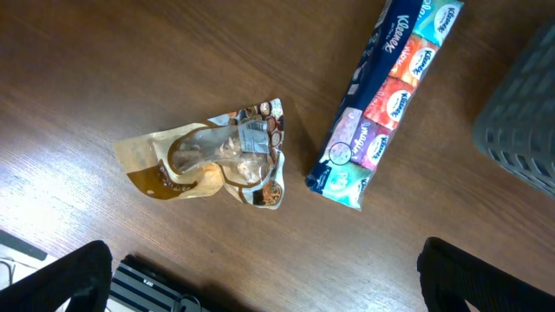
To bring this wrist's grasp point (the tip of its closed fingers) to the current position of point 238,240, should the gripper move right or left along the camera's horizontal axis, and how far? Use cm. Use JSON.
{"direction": "left", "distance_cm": 5.7}

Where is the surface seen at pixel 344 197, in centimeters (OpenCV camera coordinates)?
(7.9, 4.8, 33.6)

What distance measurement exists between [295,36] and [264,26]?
43mm

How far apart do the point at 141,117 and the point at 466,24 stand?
45.1cm

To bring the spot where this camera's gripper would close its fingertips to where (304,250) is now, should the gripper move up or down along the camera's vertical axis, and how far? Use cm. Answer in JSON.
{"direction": "down", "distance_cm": 10.2}

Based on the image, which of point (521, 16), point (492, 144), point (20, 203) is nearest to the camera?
point (492, 144)

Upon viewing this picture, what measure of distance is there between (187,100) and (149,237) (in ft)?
0.685

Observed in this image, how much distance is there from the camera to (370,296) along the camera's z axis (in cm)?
42.1

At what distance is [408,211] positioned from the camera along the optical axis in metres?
0.402

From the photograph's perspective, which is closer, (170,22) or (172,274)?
(170,22)

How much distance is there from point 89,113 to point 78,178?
9.6 cm

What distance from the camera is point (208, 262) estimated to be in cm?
41.5

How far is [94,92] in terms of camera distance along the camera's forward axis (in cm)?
38.3

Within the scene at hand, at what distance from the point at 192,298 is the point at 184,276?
0.037m

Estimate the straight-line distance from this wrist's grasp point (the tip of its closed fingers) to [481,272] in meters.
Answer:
0.058

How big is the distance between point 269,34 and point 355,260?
0.340 meters

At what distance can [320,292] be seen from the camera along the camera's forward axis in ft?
1.380

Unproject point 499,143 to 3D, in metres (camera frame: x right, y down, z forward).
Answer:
(0.252, -0.015, 0.317)

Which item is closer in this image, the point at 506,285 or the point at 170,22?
the point at 506,285

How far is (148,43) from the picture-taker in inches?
14.68

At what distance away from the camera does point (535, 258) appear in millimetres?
410

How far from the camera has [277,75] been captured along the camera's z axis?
37.7cm

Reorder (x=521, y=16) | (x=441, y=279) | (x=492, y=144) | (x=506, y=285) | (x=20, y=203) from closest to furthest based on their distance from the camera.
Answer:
(x=506, y=285) < (x=441, y=279) < (x=492, y=144) < (x=521, y=16) < (x=20, y=203)

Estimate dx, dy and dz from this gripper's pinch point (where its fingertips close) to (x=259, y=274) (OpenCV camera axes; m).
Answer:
(-0.027, 0.141, 0.322)

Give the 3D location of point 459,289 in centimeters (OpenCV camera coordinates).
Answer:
(5.0, 3.7, 7.8)

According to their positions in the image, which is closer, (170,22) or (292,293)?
(170,22)

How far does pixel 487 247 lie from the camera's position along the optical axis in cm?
40.8
